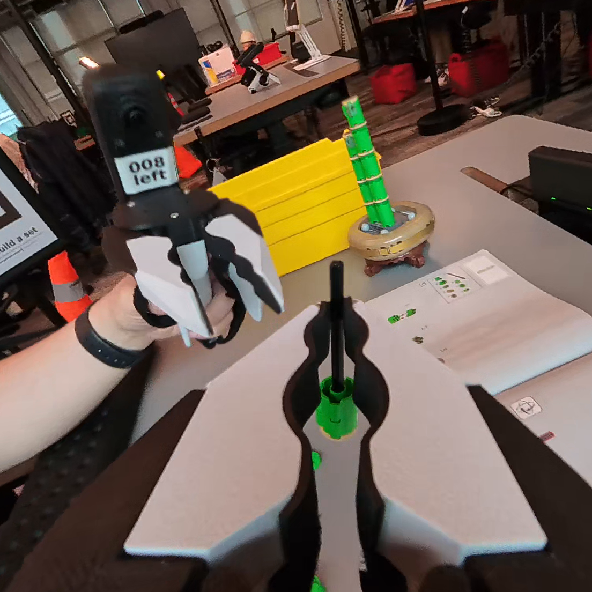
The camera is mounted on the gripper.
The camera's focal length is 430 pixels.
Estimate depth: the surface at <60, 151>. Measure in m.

3.430m

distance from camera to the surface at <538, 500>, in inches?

2.5in

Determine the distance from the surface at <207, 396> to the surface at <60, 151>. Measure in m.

3.845m

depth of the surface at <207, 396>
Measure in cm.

9.4cm

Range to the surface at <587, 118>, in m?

2.402m

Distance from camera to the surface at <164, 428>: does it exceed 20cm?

No

